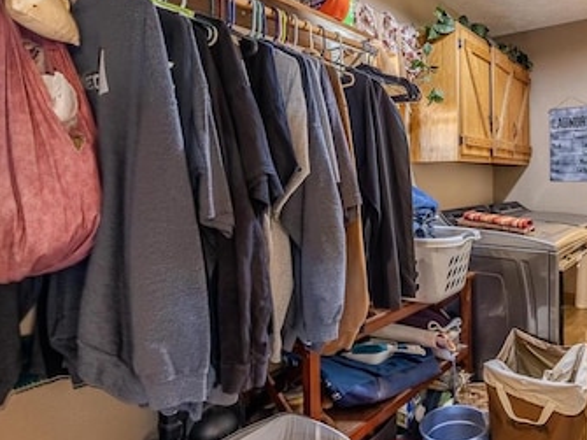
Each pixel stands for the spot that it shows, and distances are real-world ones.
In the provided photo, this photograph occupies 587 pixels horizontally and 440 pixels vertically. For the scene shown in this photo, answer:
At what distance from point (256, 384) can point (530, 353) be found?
161cm

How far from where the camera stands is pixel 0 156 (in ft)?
2.48

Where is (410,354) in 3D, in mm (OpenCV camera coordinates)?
(511, 564, 1839)

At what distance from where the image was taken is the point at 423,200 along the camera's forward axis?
1.87m

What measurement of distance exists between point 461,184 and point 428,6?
1.20 meters

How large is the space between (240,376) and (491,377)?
1172mm

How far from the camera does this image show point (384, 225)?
1.33m

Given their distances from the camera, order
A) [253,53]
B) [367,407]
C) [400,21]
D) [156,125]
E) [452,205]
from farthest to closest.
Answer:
[452,205] → [400,21] → [367,407] → [253,53] → [156,125]

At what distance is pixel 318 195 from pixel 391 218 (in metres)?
0.35

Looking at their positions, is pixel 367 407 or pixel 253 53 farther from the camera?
pixel 367 407

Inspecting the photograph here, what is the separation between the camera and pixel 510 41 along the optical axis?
125 inches

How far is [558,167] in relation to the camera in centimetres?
301

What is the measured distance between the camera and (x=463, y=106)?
7.44 ft

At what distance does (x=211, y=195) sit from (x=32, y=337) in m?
0.46

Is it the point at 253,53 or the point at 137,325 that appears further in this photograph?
the point at 253,53

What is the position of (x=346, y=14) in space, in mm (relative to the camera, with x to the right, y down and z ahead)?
(183, -690, 1405)

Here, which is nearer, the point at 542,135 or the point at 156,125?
the point at 156,125

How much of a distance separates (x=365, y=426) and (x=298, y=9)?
1.36 m

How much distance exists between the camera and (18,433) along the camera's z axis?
121 cm

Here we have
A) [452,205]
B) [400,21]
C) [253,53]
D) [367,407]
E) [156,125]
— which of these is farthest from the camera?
[452,205]

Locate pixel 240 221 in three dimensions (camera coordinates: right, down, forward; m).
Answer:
(-0.09, 0.00, 0.92)

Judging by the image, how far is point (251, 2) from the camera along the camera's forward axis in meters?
1.20

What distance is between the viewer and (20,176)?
2.53 ft
